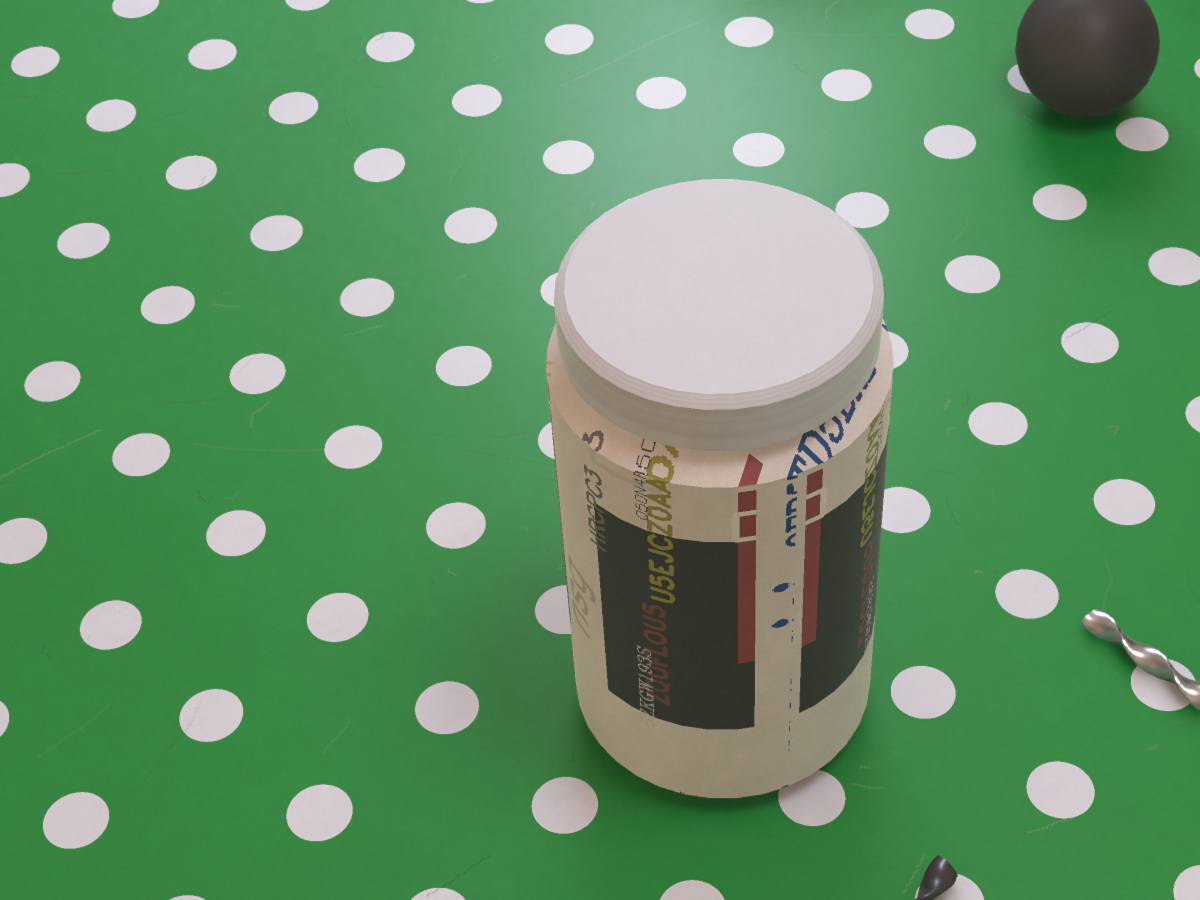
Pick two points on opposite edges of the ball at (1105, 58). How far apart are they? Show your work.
True span ≈ 3.8 cm
Endpoints: (1016, 58), (1157, 58)
Apparent span = 1157 - 1016 = 141 px
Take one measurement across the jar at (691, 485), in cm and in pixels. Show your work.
True span ≈ 6.5 cm
Endpoints: (556, 476), (883, 500)
Apparent span = √((883 - 556)² + (500 - 476)²) = 328 px
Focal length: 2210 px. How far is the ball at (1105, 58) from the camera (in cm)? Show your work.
Depth = focal length · true span / apparent span = 2210 · 3.8 / 141 = 59.6 cm
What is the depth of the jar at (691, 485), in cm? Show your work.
Depth = focal length · true span / apparent span = 2210 · 6.5 / 328 = 43.8 cm
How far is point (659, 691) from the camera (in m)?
0.455
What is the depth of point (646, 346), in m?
0.399
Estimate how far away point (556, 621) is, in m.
0.521
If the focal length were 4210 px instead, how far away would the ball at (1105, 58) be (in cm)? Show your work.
Depth = focal length · true span / apparent span = 4210 · 3.8 / 141 = 113.5 cm
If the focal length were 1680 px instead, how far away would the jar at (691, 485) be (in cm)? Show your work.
Depth = focal length · true span / apparent span = 1680 · 6.5 / 328 = 33.3 cm
